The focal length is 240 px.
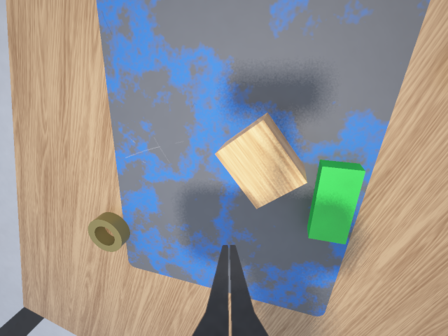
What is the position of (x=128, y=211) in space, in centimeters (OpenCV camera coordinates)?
(-13.2, 6.0, 32.5)

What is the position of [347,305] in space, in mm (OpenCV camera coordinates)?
(152, 170, 291)

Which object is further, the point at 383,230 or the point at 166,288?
the point at 166,288

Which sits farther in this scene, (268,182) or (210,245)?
(210,245)

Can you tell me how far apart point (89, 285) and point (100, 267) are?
0.06m

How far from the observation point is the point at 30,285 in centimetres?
46.3

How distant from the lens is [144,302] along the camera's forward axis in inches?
15.39

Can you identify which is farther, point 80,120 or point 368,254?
point 80,120

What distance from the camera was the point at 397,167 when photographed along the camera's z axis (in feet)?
0.72

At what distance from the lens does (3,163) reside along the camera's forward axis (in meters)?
1.37

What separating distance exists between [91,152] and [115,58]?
125mm

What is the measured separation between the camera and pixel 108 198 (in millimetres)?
326

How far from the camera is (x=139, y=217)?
1.061ft

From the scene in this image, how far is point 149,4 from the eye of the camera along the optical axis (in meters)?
0.22

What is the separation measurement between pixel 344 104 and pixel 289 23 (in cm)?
8.5

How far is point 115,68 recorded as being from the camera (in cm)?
25.3

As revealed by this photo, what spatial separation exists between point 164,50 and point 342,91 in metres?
0.17
